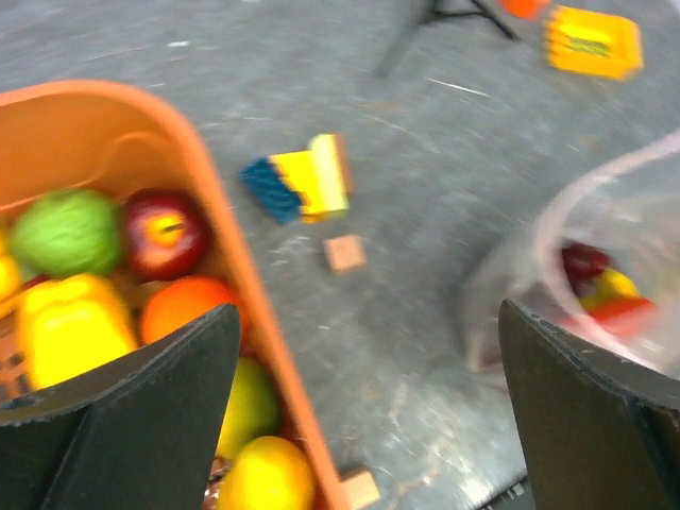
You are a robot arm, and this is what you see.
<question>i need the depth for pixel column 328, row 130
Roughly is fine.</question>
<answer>49 cm.</answer>
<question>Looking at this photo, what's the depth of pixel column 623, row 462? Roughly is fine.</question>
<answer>7 cm.</answer>
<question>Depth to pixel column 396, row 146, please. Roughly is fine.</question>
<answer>50 cm.</answer>
